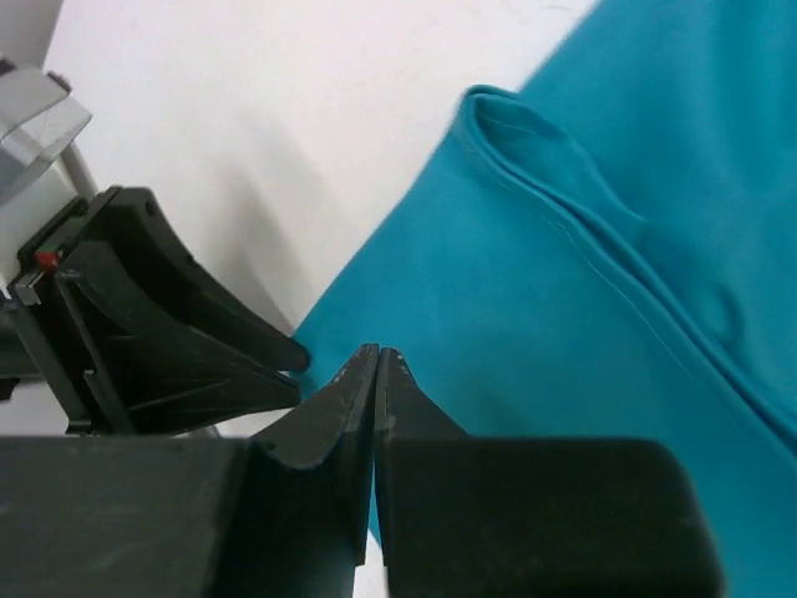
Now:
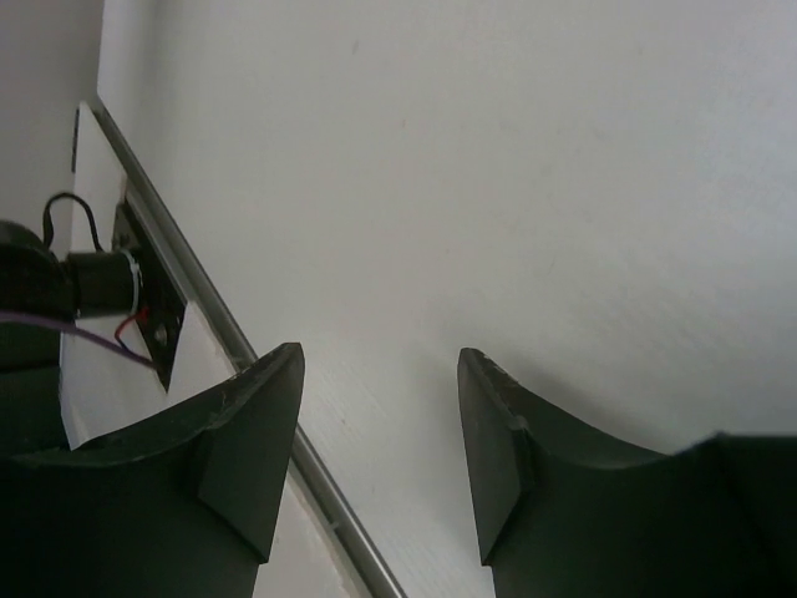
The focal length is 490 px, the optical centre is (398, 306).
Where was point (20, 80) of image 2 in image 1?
out of view
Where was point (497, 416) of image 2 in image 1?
on the gripper
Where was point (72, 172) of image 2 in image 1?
out of view
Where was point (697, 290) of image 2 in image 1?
out of view
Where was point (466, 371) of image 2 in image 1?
on the gripper
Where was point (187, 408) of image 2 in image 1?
on the gripper
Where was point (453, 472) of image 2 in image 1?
out of view
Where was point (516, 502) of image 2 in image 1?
on the gripper
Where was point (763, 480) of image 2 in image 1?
on the gripper
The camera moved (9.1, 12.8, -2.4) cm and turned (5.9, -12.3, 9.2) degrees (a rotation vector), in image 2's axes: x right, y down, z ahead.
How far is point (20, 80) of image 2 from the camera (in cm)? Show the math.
Match in image 1: out of view, so can't triangulate
Depth: about 56.7 cm
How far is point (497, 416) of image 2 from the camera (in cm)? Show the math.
Match in image 1: it moves with the camera, so can't triangulate
Depth: about 9.4 cm
